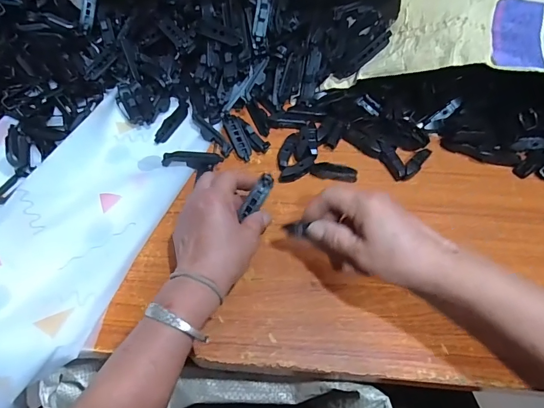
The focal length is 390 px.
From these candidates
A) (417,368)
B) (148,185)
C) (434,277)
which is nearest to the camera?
(434,277)

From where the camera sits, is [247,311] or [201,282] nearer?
[201,282]

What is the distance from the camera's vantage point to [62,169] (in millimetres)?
441

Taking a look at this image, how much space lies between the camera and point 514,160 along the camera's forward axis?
19.37 inches

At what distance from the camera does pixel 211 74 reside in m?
0.503

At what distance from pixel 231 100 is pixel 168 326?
316 millimetres

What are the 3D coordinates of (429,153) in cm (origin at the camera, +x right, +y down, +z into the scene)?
(19.2, -6.2, 49.4)

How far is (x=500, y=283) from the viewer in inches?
11.94

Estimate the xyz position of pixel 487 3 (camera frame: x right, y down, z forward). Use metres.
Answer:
(0.240, -0.225, 0.455)

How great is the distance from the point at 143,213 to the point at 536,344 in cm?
36.7

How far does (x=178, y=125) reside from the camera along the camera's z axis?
50.6cm

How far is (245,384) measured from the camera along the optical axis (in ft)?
1.376

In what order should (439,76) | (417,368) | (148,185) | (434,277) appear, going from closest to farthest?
(434,277)
(417,368)
(148,185)
(439,76)

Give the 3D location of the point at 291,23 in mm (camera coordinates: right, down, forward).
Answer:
(25, -236, 510)

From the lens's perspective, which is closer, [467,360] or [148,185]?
[467,360]

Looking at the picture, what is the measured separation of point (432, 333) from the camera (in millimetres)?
382

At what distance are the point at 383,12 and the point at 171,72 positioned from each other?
286 millimetres

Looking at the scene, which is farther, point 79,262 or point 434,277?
point 79,262

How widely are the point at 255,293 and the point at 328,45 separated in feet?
1.088

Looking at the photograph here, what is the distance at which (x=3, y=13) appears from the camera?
1.726 feet

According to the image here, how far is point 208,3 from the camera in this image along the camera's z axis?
0.515m

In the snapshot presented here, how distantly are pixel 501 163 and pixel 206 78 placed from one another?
383 mm

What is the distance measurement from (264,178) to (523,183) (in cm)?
31.2
